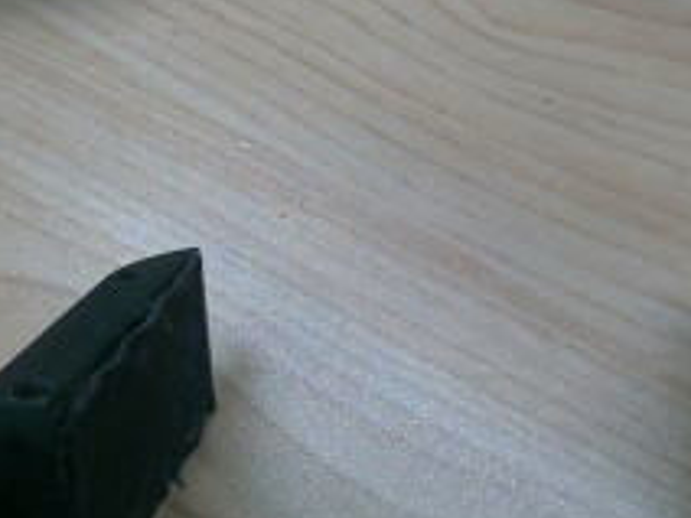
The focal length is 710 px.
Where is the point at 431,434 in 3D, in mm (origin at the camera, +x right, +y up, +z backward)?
(12, -25, -100)

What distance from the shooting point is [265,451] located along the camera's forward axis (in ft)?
0.333

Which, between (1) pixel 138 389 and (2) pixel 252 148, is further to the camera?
(2) pixel 252 148

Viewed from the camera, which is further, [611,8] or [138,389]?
[611,8]

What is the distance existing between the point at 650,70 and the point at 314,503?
0.314 feet

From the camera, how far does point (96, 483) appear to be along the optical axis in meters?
0.066

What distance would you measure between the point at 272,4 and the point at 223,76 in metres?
0.020

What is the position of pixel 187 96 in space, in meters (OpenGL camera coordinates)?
(-0.029, 0.030, -0.133)

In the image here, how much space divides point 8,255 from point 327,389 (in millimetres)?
58

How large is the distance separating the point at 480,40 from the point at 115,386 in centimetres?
9.6

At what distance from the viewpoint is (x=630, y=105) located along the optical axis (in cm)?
12.2

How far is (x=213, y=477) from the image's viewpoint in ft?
0.330

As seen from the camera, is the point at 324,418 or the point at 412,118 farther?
the point at 412,118

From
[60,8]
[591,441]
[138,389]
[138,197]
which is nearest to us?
[138,389]

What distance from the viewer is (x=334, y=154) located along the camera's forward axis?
12.4 centimetres

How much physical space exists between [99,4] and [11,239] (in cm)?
5.4

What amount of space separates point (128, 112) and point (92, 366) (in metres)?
0.076

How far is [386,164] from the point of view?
0.122 meters

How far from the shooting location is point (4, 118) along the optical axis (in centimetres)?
13.4

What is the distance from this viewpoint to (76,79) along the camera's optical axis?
0.137m

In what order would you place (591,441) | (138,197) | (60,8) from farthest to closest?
(60,8)
(138,197)
(591,441)

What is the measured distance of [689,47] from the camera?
12.8cm

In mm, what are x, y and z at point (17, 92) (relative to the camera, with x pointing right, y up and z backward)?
(-60, 31, -137)
